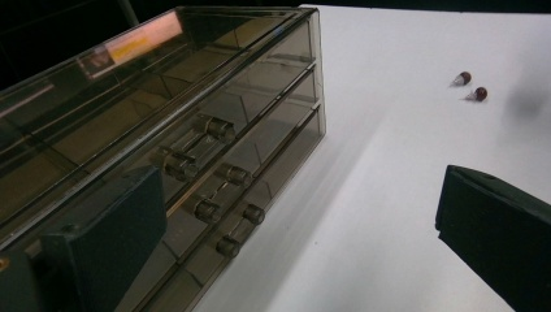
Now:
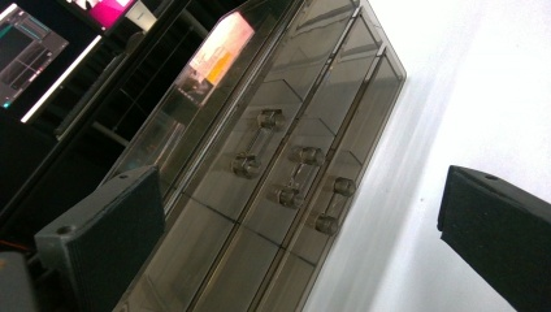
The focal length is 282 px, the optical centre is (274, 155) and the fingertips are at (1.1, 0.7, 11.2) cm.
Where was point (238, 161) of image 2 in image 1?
[176, 160]
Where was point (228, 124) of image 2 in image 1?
[180, 119]
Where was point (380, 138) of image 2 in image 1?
[291, 179]
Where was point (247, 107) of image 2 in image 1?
[201, 109]
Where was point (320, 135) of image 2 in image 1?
[250, 160]
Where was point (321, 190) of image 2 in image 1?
[233, 213]
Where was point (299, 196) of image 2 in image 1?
[217, 212]
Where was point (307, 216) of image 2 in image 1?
[212, 235]
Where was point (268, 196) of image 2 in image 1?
[184, 205]
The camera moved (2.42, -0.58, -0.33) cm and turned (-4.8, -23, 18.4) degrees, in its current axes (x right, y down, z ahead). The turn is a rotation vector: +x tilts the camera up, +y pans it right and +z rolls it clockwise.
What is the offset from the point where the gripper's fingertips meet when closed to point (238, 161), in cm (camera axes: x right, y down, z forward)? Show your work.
In image 1: (176, 160)
Lens distortion: small
Corrected for the turn = (176, 160) rotated by (4.8, 23, -18.4) degrees = (294, 148)
Shift in x = 294 - 238 = 56 px
Pixels from centre = 294 - 274 = 20 px
Depth = (focal length * move right - pixels from centre * move ahead) / shift = (282 * 2.42 - 20 * (-0.33)) / 56 = (682.44 - (-6.6)) / 56 = 689.04 / 56 = 12.3 cm
Right of the camera = (x - centre x) * depth / focal length = (238 - 274) * 12.3 / 282 = -1.6 cm
Down from the camera = (y - centre y) * depth / focal length = (161 - 155) * 12.3 / 282 = 0.3 cm
From the fingertips = (right, down, depth) - fingertips = (-1.6, 0.3, 12.3) - (1.1, 0.7, 11.2) = (-2.7, -0.4, 1.1) cm
Between the fingers? maybe
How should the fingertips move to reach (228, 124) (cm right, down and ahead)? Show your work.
In image 1: (180, 119)
Lens distortion: small
Corrected for the turn = (180, 119) rotated by (4.8, 23, -18.4) degrees = (284, 110)
Shift in x = 284 - 228 = 56 px
Pixels from centre = 284 - 274 = 10 px
Depth = (focal length * move right - pixels from centre * move ahead) / shift = (282 * 2.42 - 10 * (-0.33)) / 56 = (682.44 - (-3.3)) / 56 = 685.74 / 56 = 12.2 cm
Right of the camera = (x - centre x) * depth / focal length = (228 - 274) * 12.2 / 282 = -2.0 cm
Down from the camera = (y - centre y) * depth / focal length = (124 - 155) * 12.2 / 282 = -1.3 cm
From the fingertips = (right, down, depth) - fingertips = (-2.0, -1.3, 12.2) - (1.1, 0.7, 11.2) = (-3.1, -2.0, 1.0) cm
Between the fingers? no
